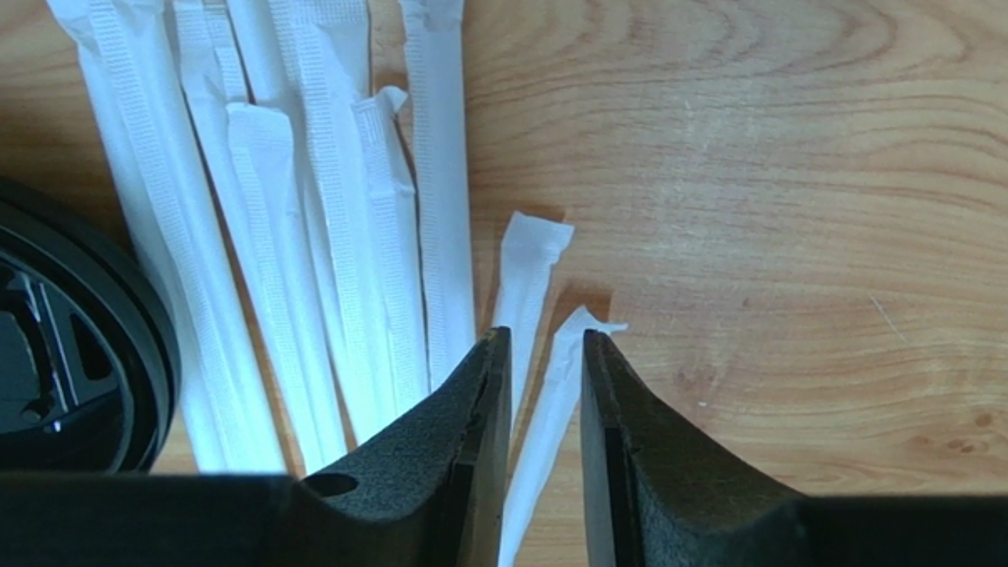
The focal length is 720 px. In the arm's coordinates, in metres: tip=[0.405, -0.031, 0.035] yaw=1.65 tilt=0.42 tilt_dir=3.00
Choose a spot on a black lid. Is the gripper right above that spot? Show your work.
Black lid: pixel (4, 355)
Going straight down, the gripper lands at: (536, 282)
Error right in the picture ~ -0.116 m
Error up in the picture ~ -0.006 m
Picture right, in the arm's axes = (cos(yaw), sin(yaw)) = (cos(1.65), sin(1.65)) = (-0.079, 0.997)
Picture up, in the arm's axes = (-sin(yaw), cos(yaw)) = (-0.997, -0.079)
Move = error right * picture right + error up * picture up = -0.116 * (-0.079, 0.997) + (-0.006) * (-0.997, -0.079) = (0.015, -0.115) m
New position = tip + move = (0.405, -0.031) + (0.015, -0.115) = (0.420, -0.146) m
Length of the move = sqrt(0.015**2 + (-0.115)**2) = 0.116 m
Lined up (within 0.02 m)? 0.116 >= 0.02, so no
